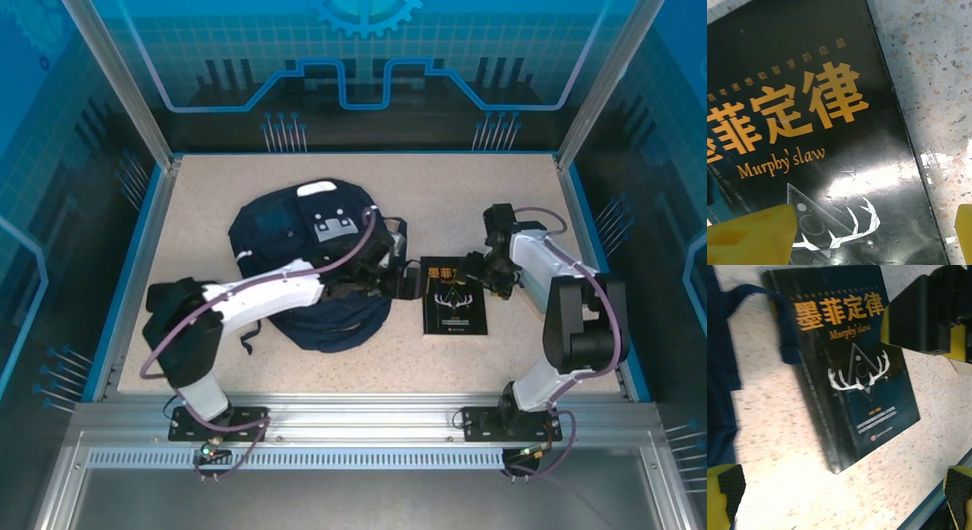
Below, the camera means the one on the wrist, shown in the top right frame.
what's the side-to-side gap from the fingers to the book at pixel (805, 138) Left by 3.5 centimeters.
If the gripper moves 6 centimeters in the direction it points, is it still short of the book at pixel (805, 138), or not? No.
